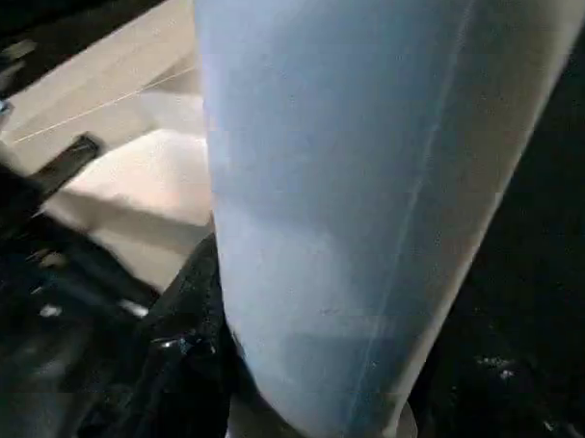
From the viewpoint of this photo, the leg at (363, 204) is 1.9 inches away.
The estimated depth of the point at (505, 338) from the camera is 2.7 inches.
From the viewpoint of this photo, the point at (556, 311) is 6.4 inches away.
